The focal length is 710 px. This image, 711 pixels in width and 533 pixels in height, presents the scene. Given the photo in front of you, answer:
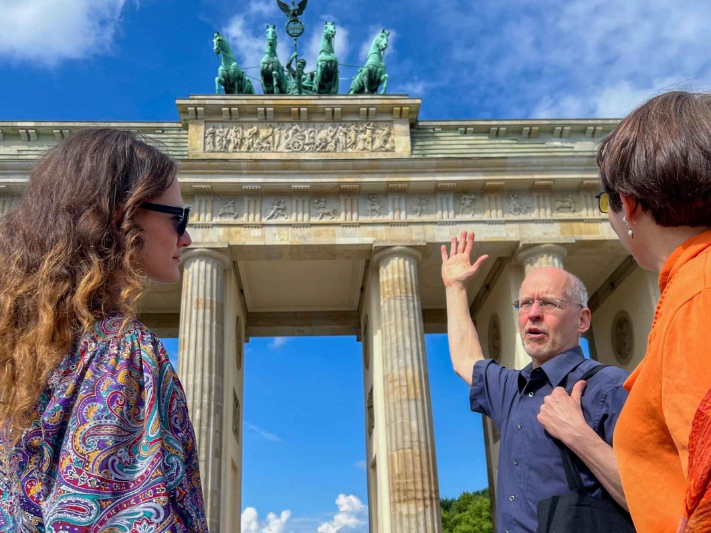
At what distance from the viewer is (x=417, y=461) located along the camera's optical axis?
16.7 meters

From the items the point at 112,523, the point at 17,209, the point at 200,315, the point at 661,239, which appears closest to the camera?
the point at 112,523

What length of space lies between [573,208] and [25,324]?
62.7 ft

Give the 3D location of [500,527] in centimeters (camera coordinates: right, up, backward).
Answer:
(58, -104, -280)

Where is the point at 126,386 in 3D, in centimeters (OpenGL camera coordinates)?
(-53, -28, -163)

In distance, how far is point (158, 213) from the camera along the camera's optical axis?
210 centimetres

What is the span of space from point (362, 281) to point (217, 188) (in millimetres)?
6213

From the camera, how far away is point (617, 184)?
1780 mm

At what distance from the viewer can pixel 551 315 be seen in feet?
11.3

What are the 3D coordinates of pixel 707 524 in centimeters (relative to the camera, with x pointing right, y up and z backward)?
(62, -46, -125)

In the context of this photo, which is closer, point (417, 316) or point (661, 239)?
point (661, 239)

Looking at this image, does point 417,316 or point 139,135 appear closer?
point 139,135

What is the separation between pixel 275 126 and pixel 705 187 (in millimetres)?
19758

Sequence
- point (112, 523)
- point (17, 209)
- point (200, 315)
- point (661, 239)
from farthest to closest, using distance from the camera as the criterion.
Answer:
1. point (200, 315)
2. point (17, 209)
3. point (661, 239)
4. point (112, 523)

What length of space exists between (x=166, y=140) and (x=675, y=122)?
67.4ft

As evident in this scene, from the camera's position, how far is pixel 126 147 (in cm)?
207

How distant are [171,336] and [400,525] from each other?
40.6 ft

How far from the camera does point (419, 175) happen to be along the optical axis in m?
19.4

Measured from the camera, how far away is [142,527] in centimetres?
147

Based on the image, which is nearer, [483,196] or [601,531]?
[601,531]

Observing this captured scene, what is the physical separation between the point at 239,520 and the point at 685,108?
70.0 feet

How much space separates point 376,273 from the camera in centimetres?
1984

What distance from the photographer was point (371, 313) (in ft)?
66.8
